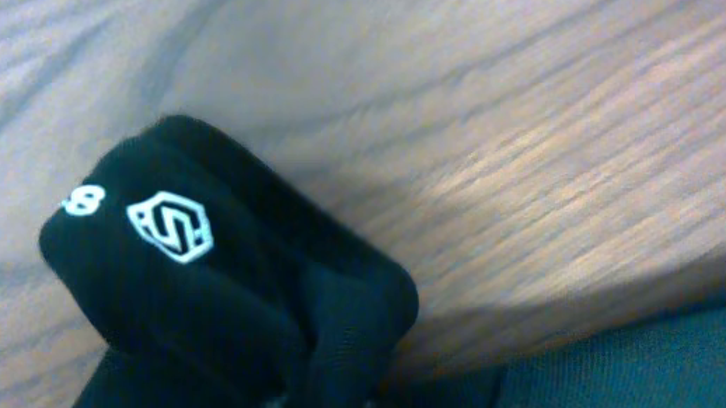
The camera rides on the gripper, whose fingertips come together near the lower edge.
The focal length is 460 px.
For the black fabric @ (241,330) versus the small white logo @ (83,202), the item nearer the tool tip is the black fabric.
